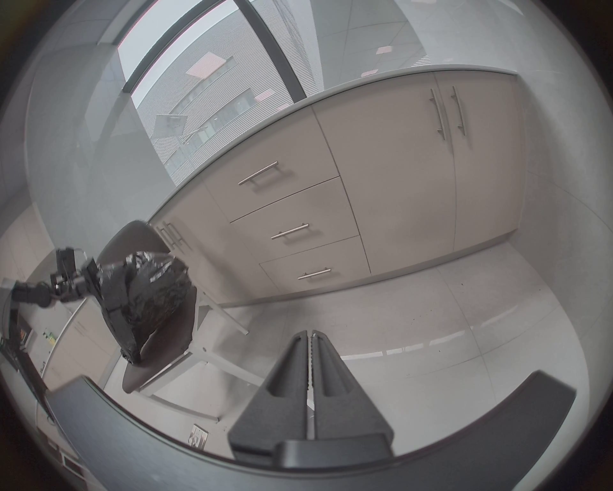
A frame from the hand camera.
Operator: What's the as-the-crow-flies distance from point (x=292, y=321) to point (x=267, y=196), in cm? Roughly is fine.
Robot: about 62 cm
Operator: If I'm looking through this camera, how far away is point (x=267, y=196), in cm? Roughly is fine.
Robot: about 53 cm
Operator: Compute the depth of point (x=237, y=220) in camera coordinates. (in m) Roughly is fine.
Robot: about 0.60 m
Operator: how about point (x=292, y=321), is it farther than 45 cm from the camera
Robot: yes
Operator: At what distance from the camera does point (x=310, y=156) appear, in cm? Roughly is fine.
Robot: about 44 cm
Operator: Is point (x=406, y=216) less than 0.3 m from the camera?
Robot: no
